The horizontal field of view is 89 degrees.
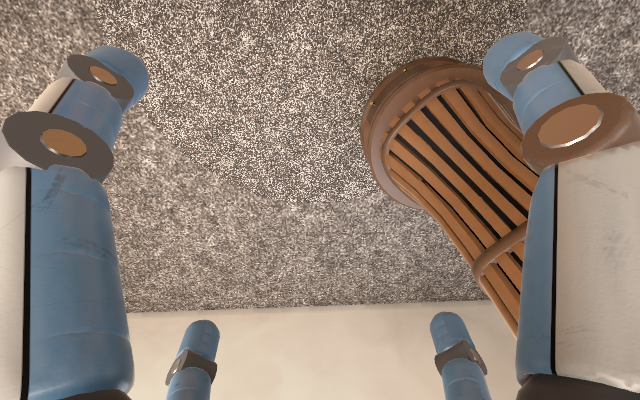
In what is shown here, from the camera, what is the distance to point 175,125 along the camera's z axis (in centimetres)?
149.1

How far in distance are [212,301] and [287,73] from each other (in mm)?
1447

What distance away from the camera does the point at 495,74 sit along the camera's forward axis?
121 mm

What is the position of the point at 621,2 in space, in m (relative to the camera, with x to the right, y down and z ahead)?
(1.190, -0.780, 1.283)

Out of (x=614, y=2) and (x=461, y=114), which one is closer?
(x=461, y=114)

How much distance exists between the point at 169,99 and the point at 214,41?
12.92 inches

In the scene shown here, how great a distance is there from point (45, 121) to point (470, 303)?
232.5 cm

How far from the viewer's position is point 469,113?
1.092 meters

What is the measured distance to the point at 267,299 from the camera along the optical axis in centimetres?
203.8

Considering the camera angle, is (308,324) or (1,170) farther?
(308,324)

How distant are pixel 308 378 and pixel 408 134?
130.3 centimetres

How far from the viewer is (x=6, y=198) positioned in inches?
2.38

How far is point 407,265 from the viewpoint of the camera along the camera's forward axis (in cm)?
192.3

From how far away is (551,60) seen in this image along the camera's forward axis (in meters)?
0.096

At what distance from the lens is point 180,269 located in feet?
6.258

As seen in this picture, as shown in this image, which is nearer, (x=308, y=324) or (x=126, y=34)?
(x=126, y=34)

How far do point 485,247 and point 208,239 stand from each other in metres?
1.416

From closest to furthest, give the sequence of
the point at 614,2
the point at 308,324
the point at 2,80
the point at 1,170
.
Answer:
1. the point at 1,170
2. the point at 614,2
3. the point at 2,80
4. the point at 308,324

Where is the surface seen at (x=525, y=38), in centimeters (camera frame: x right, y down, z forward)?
(7.3, -5.7, 11.5)

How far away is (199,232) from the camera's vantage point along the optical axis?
1782mm

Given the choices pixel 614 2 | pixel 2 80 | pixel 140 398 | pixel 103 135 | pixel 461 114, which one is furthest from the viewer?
pixel 140 398

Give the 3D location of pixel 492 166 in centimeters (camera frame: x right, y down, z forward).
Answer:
(52.1, -10.1, 98.1)

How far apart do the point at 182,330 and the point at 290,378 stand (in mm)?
740
